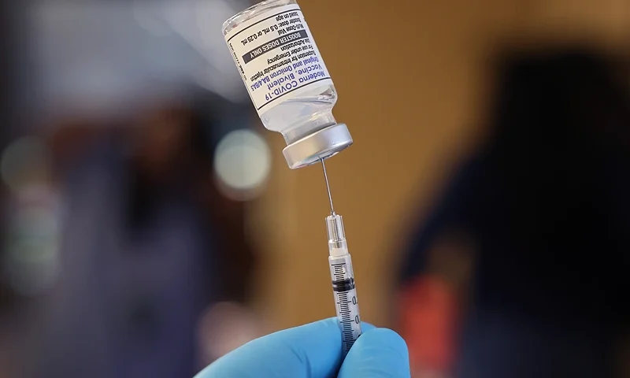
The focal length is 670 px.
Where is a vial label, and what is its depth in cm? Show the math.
Location: (276, 57)
Edges: (261, 14), (292, 97)
Span in pixels = sqrt((292 - 261)^2 + (97 - 14)^2) = 89 px
Physical span ≈ 2.5 cm
Depth = focal length * physical span / span in pixels = 670 * 2.5 / 89 = 18.8 cm
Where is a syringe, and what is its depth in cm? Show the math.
Location: (342, 278)
Edges: (323, 160), (348, 350)
Span in pixels = sqrt((348 - 323)^2 + (350 - 160)^2) = 192 px
Physical span ≈ 5.9 cm
Depth = focal length * physical span / span in pixels = 670 * 5.9 / 192 = 20.6 cm
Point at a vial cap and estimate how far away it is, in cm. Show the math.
Location: (317, 146)
Edges: (287, 159), (349, 132)
Span in pixels = sqrt((349 - 287)^2 + (159 - 132)^2) = 68 px
Physical span ≈ 2.0 cm
Depth = focal length * physical span / span in pixels = 670 * 2.0 / 68 = 19.7 cm
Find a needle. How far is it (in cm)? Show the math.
Location: (327, 187)
Edges: (322, 159), (333, 214)
Span in pixels = sqrt((333 - 322)^2 + (214 - 159)^2) = 56 px
Physical span ≈ 1.7 cm
Depth = focal length * physical span / span in pixels = 670 * 1.7 / 56 = 20.3 cm
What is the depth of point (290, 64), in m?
0.191
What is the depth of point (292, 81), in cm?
19.1
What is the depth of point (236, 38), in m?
0.195
